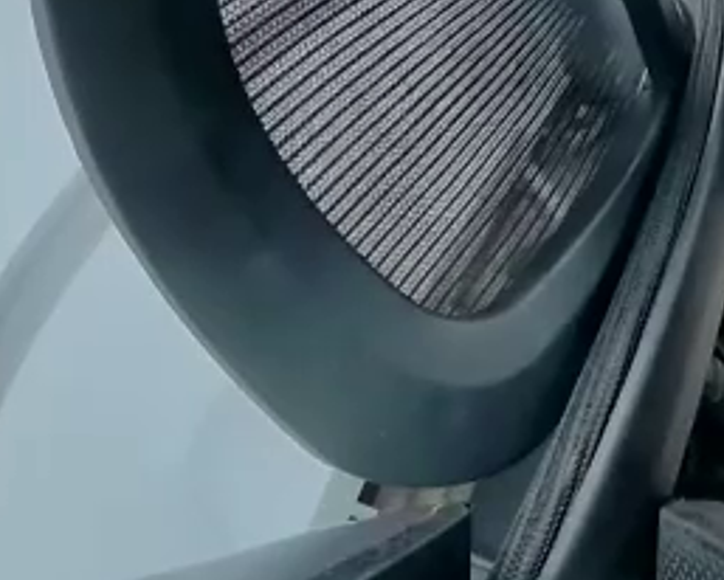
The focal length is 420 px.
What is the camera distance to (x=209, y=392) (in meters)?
1.440

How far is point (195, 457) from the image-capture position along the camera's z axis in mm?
1404

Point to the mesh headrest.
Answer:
(384, 35)

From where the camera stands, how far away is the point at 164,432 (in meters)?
1.372

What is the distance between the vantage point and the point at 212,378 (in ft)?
4.757
